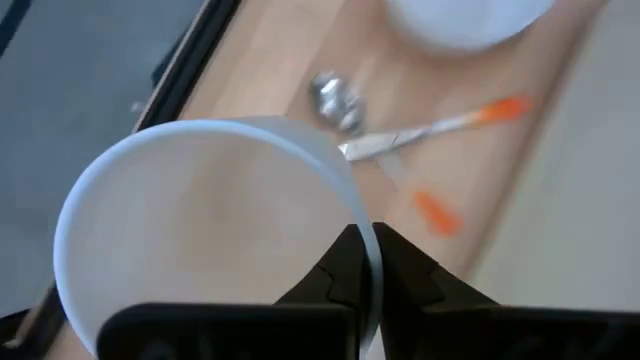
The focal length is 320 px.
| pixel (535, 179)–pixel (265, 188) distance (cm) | 30.2 |
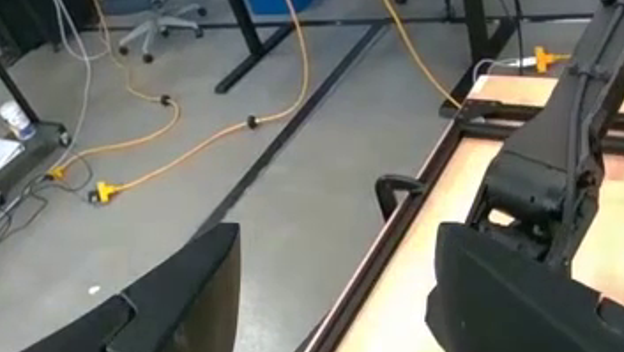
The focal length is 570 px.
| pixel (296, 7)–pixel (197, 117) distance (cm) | 112.2 |
